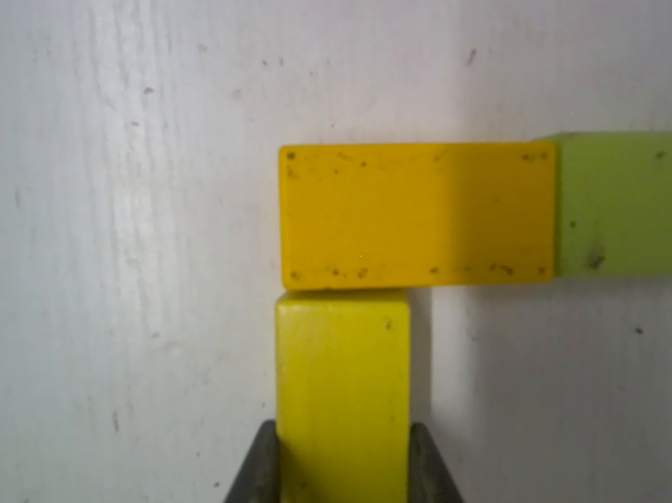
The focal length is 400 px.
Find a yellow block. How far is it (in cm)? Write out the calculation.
Location: (343, 343)
Endpoints: (278, 432), (408, 432)
Span in pixels = 408 - 278 = 130 px
True span ≈ 2.7 cm
Distance from the camera = focal length · true span / span in pixels = 400 · 2.7 / 130 = 8.3 cm
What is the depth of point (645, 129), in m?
0.101
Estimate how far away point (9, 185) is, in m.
0.093
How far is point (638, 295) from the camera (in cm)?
10.4
